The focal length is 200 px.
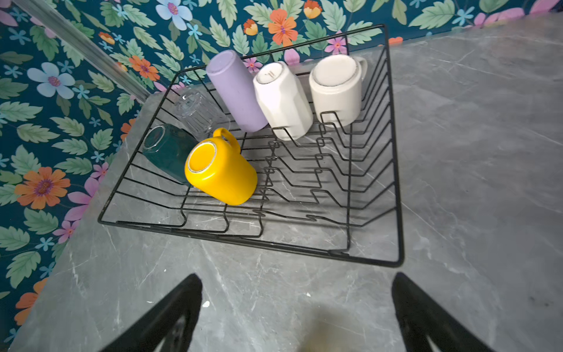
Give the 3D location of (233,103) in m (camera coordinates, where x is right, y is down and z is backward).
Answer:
(-0.105, -0.117, -0.362)

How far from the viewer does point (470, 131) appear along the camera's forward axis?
30.9 cm

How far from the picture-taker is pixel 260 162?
0.410 meters

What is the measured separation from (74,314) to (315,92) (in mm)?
638

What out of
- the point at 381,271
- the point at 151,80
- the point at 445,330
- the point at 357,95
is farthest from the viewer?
the point at 151,80

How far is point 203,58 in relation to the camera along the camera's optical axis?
56.3 cm

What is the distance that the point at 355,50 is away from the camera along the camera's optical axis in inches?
18.50

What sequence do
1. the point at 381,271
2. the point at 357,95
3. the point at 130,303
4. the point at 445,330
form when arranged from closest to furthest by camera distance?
the point at 445,330, the point at 381,271, the point at 357,95, the point at 130,303

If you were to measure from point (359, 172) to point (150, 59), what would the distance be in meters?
0.681

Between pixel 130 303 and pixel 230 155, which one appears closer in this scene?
pixel 230 155

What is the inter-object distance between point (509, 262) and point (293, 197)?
11.34 inches

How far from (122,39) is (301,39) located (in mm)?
514

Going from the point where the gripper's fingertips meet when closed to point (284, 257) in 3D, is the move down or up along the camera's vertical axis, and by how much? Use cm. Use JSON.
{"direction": "down", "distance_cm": 8.0}

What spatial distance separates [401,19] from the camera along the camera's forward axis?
401mm

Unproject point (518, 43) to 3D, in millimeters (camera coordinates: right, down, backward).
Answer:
(401, -210, -345)

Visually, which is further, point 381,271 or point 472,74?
point 472,74

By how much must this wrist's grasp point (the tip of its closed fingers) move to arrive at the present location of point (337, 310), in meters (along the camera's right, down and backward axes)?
(0.063, 0.126, -0.173)

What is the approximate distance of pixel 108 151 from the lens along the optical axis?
0.648 m

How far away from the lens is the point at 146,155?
0.332 metres

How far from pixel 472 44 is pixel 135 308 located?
792mm

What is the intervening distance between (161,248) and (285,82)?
397 mm

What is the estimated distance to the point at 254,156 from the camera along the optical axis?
1.381 ft

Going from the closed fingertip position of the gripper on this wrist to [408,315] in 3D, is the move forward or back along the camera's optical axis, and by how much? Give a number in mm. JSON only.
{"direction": "back", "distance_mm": 17}

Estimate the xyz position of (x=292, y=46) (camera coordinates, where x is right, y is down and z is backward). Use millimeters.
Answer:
(3, -253, -429)

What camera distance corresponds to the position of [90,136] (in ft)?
1.986

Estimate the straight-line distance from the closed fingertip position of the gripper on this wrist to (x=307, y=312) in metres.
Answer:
0.229

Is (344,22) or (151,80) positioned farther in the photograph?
(151,80)
